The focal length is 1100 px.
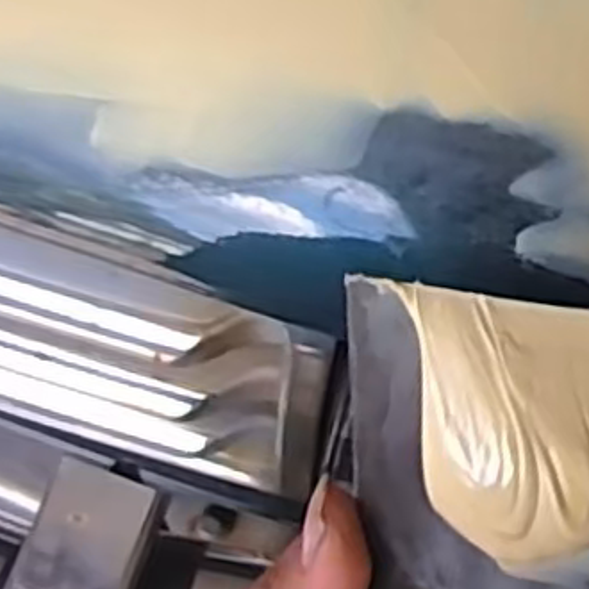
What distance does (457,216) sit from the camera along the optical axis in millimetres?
292

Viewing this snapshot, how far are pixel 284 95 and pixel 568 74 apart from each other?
7.6 centimetres

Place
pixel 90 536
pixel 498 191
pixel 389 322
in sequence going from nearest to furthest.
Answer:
pixel 389 322 → pixel 498 191 → pixel 90 536

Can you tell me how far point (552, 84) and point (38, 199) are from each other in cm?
14.9

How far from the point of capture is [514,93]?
0.938 ft

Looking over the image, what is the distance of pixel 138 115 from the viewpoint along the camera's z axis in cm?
31.0

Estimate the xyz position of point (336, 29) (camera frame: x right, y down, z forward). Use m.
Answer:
(0.011, -0.071, 0.297)

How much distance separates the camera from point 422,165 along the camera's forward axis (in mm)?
291

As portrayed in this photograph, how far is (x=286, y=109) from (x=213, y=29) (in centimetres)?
3.1

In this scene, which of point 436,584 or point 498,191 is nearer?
point 436,584

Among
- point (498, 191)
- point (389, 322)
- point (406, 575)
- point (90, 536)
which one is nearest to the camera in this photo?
point (389, 322)

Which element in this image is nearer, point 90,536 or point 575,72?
point 575,72

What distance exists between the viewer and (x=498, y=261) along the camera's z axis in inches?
11.56

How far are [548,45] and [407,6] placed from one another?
0.039 metres

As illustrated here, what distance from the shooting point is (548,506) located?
0.217 meters

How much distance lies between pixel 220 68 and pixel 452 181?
0.070 meters

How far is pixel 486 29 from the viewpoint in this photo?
0.945 feet

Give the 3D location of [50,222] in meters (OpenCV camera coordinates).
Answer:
(-0.070, -0.021, 0.328)

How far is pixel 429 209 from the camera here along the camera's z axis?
0.293 metres

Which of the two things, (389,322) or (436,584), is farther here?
(436,584)

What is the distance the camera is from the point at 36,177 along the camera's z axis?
0.322 metres

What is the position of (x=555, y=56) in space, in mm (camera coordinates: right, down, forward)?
(69, -63, 285)

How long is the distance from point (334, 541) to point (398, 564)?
24mm
